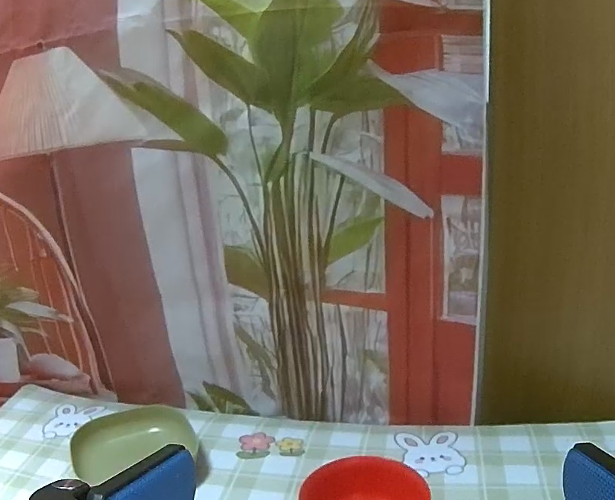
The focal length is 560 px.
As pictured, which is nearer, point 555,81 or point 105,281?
point 555,81

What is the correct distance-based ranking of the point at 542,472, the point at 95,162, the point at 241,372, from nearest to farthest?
the point at 542,472 → the point at 95,162 → the point at 241,372

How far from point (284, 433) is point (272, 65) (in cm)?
42.6

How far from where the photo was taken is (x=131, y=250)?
27.36 inches

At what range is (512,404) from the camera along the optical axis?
69.4 centimetres

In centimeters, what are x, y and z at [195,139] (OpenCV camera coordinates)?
(-12.6, -12.5, 63.0)

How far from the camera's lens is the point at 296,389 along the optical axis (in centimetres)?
73.6

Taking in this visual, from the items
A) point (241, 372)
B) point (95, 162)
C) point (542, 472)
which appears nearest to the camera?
point (542, 472)

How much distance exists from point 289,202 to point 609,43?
0.398 metres

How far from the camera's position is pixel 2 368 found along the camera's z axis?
80.7cm

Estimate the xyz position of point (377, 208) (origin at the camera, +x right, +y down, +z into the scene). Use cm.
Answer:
(7.6, -4.7, 62.9)

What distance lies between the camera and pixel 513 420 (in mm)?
701

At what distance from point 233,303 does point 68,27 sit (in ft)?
1.294

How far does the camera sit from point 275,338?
2.340ft

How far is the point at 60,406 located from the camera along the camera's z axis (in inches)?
29.32

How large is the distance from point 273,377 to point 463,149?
1.230ft

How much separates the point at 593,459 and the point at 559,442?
0.578m

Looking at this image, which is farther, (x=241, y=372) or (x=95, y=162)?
(x=241, y=372)

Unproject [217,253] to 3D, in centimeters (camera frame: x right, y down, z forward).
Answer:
(-10.7, 0.4, 68.1)

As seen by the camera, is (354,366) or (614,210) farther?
(354,366)

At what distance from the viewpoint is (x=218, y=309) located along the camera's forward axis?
0.713m

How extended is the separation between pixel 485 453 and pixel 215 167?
0.446 m

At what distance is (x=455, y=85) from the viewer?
571 mm
